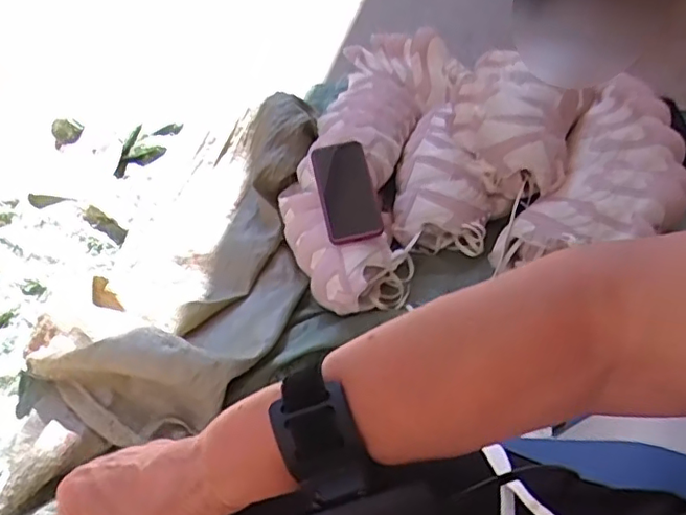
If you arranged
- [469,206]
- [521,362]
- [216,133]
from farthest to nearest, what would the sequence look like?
[216,133], [469,206], [521,362]

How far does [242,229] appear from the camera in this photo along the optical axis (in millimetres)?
1029

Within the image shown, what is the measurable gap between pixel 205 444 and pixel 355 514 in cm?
7.8

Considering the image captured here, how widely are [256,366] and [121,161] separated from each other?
1.980 ft

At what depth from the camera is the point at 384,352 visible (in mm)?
290

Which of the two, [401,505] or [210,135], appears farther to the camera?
[210,135]

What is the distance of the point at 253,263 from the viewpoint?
99.2cm

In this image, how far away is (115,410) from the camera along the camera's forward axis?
32.76 inches

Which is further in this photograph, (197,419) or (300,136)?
(300,136)

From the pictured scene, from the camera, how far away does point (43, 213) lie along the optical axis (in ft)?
3.713

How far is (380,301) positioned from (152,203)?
1.400ft

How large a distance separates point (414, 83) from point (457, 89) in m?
0.115

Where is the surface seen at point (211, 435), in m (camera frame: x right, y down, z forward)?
(-0.063, 0.085, 0.301)

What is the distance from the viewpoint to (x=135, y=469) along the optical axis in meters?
0.311

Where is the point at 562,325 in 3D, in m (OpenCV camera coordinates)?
(0.092, 0.028, 0.263)

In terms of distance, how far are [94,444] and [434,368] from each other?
0.684 m

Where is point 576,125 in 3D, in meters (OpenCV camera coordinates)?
(0.379, -0.214, 1.020)

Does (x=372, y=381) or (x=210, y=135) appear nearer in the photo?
(x=372, y=381)

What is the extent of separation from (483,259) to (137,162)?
0.705 m

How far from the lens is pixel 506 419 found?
284 millimetres

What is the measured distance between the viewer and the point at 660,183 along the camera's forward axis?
0.942 meters

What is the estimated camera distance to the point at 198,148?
1.128m

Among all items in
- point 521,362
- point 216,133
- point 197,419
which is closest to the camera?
point 521,362
